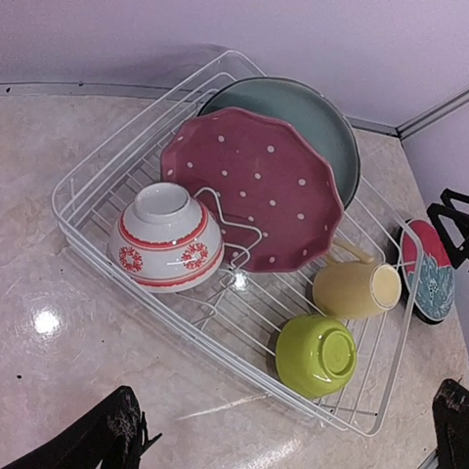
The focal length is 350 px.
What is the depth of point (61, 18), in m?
0.274
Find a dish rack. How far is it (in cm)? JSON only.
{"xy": [234, 315], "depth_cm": 41.1}
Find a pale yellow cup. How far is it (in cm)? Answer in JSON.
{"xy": [360, 288], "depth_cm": 40.6}
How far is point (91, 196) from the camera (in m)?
0.347
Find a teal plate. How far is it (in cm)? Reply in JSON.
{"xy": [285, 100], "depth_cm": 31.9}
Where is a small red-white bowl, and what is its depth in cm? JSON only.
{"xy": [166, 243], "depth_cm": 27.1}
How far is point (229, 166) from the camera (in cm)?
33.5
